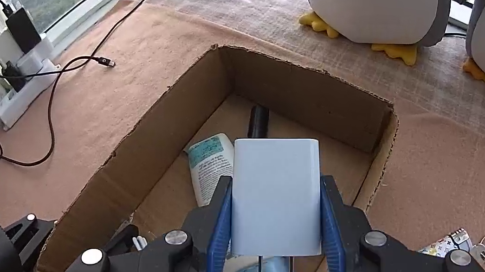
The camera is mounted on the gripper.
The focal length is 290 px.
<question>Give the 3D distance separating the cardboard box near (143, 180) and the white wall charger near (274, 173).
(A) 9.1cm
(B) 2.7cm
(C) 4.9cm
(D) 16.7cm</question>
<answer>D</answer>
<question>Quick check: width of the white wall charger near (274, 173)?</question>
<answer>3.2cm.</answer>
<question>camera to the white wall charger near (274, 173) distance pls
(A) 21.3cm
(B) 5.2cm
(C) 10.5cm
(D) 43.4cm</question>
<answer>C</answer>
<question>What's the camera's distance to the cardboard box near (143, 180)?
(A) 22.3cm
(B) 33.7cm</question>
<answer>A</answer>
